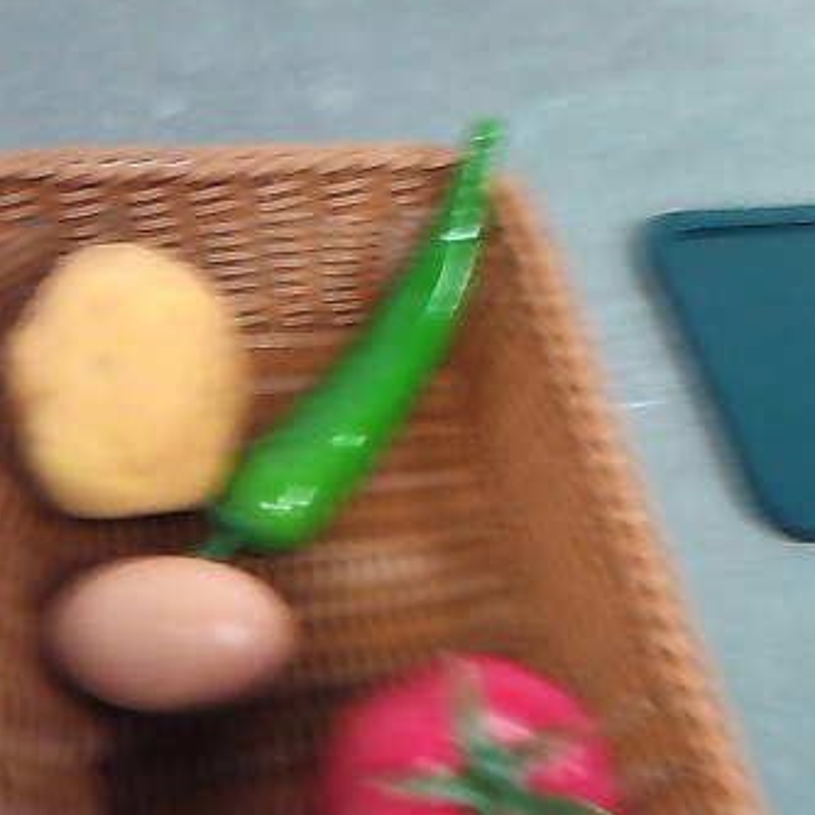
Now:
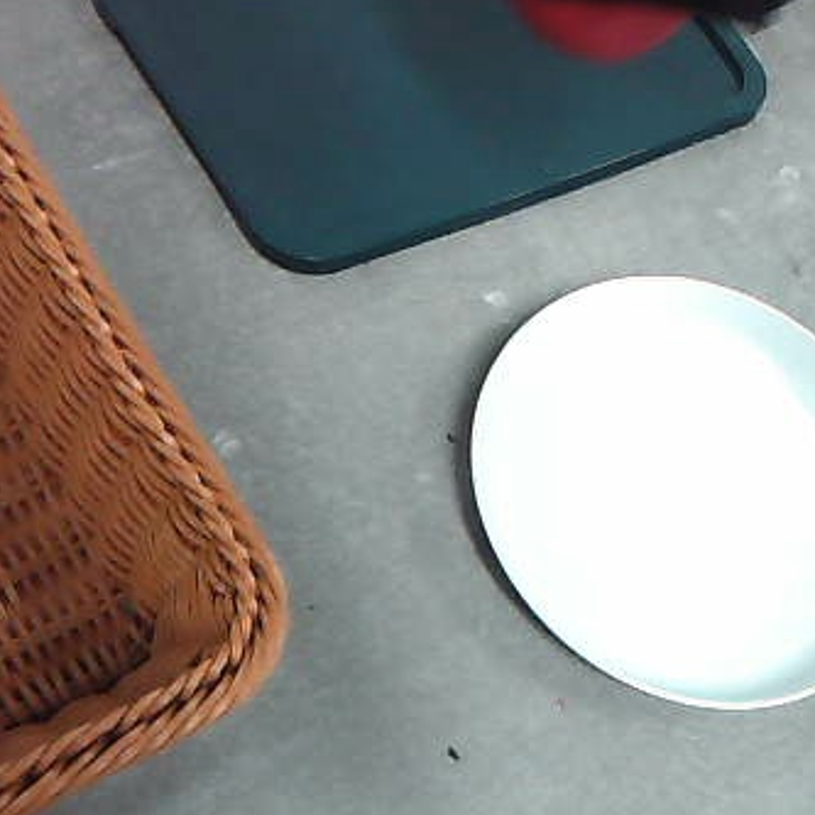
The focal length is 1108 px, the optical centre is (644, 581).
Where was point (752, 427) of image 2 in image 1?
out of view
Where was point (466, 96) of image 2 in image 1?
out of view
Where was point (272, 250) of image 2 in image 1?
[774, 516]
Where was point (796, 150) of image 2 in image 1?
out of view
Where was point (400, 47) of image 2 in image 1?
out of view
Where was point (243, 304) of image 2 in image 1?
[735, 560]
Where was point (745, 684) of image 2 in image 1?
out of view
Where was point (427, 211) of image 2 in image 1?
out of view
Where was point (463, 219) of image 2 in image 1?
out of view
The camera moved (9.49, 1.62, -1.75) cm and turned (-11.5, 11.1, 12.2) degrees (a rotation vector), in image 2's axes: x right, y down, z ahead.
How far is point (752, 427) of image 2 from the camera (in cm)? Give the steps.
Match in image 1: out of view, so can't triangulate
Depth ≈ 47.4 cm
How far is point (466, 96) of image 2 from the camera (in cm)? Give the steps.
Match in image 1: out of view, so can't triangulate
Depth ≈ 48.9 cm
